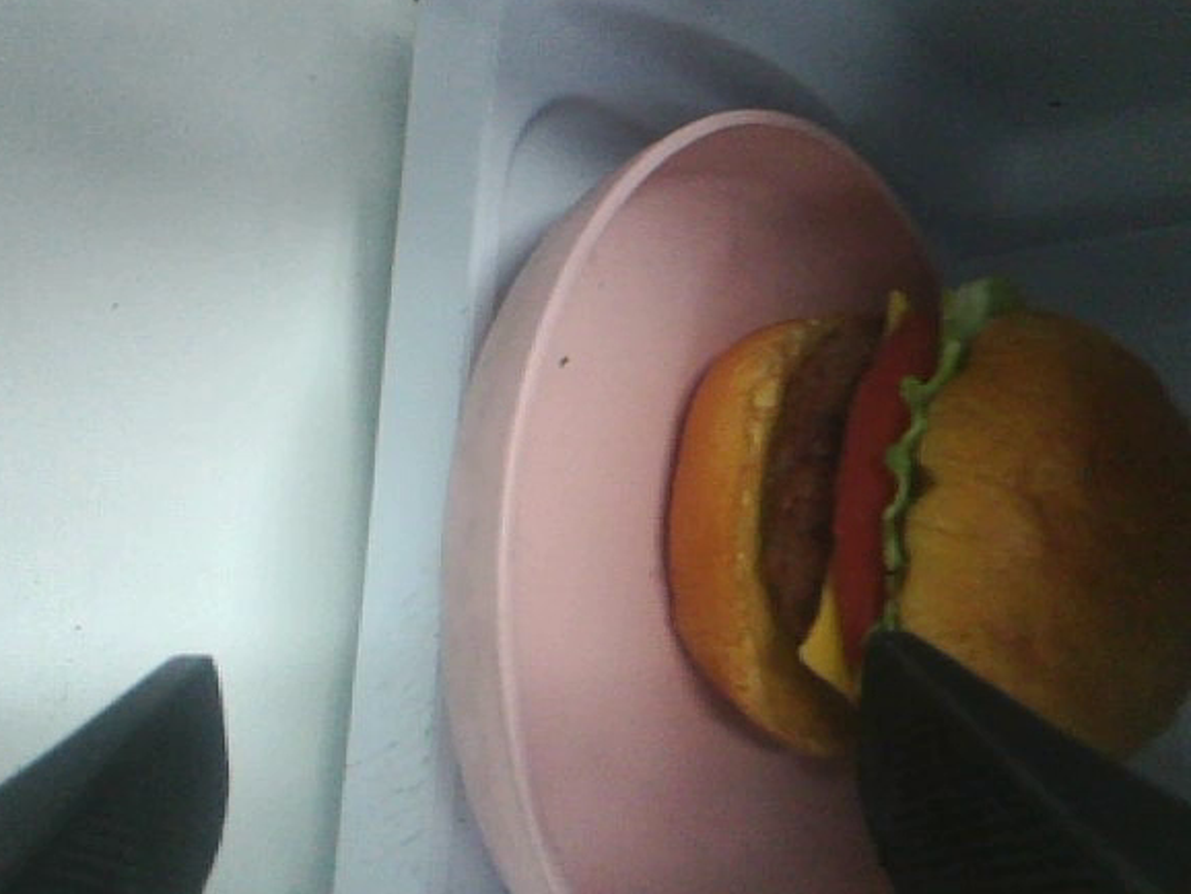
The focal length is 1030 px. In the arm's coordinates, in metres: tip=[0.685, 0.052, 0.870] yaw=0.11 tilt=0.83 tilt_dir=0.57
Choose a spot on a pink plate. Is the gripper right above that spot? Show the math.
Pink plate: at (594, 505)
Spot straight below the gripper: (99, 589)
Gap right in the image ≈ 0.090 m
Gap up in the image ≈ 0.015 m
Image right, in the arm's axes = (cos(yaw), sin(yaw)) = (cos(0.11), sin(0.11)) = (0.994, 0.110)
Image up, in the arm's axes = (-sin(yaw), cos(yaw)) = (-0.110, 0.994)
Move = gap right × image right + gap up × image up = 0.090 × (0.994, 0.110) + 0.015 × (-0.110, 0.994) = (0.088, 0.025) m
Goal = tip + move = (0.685, 0.052) + (0.088, 0.025) = (0.773, 0.077) m
Length of the move = √(0.088² + 0.025²) = 0.091 m
Lined up (within 0.02 m)? 0.091 ≥ 0.02, so no
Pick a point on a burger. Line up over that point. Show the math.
Burger: at (903, 546)
Spot straight below the gripper: (99, 589)
Gap right in the image ≈ 0.113 m
Gap up in the image ≈ 0.010 m
Image right, in the arm's axes = (cos(yaw), sin(yaw)) = (cos(0.11), sin(0.11)) = (0.994, 0.110)
Image up, in the arm's axes = (-sin(yaw), cos(yaw)) = (-0.110, 0.994)
Move = gap right × image right + gap up × image up = 0.113 × (0.994, 0.110) + 0.010 × (-0.110, 0.994) = (0.111, 0.022) m
Goal = tip + move = (0.685, 0.052) + (0.111, 0.022) = (0.796, 0.074) m
Length of the move = √(0.111² + 0.022²) = 0.113 m
Already lined up (within 0.02 m)? 0.113 ≥ 0.02, so no
